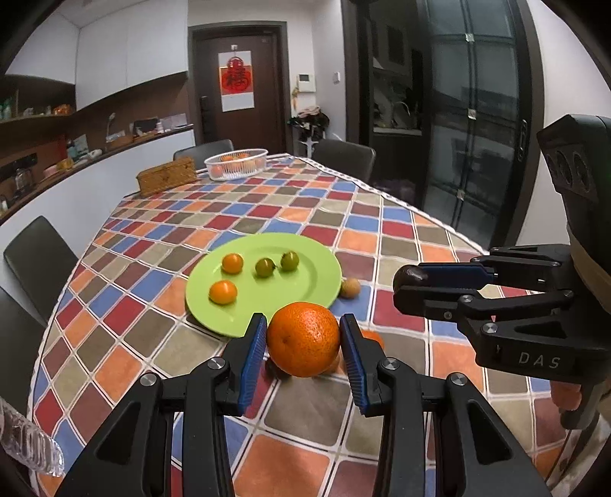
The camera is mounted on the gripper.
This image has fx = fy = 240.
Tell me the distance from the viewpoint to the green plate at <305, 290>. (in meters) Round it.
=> 0.32 m
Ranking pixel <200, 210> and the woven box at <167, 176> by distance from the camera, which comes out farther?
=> The woven box at <167, 176>
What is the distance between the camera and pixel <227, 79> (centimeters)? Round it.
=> 174 cm
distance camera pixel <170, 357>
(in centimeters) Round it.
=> 23 cm
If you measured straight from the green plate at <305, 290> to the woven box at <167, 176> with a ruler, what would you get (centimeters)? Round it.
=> 82 cm
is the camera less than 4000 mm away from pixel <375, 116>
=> Yes
